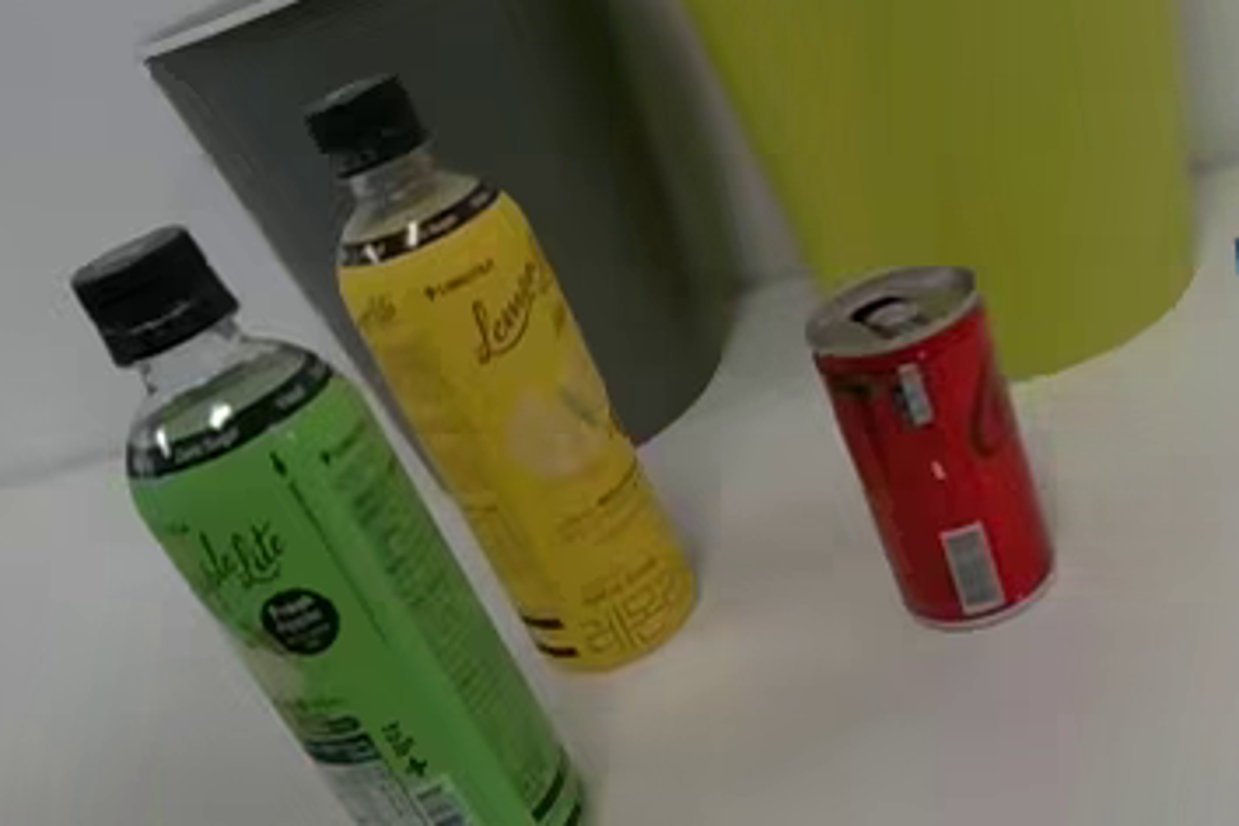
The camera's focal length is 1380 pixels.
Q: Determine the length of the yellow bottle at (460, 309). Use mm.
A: 206 mm
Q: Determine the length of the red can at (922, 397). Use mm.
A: 111 mm
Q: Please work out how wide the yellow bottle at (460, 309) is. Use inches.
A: 2.4 in
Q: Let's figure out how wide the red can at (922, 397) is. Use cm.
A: 4.8 cm
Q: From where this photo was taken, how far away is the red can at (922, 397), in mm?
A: 391 mm
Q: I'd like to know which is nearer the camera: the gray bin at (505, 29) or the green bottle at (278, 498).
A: the green bottle
